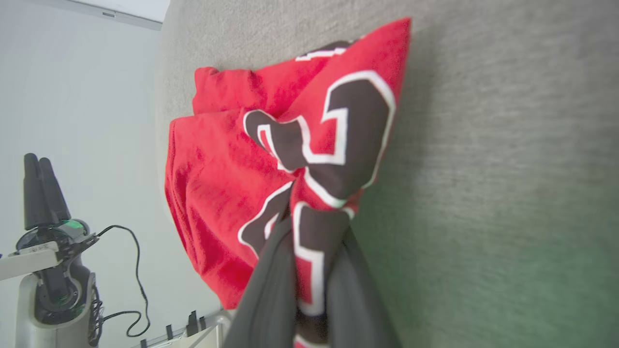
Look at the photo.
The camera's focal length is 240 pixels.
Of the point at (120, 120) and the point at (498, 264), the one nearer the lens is the point at (498, 264).
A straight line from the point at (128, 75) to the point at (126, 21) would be 19.4 centimetres long.
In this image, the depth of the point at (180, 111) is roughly 34.3 centimetres.
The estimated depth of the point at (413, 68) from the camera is 8.5 centimetres.
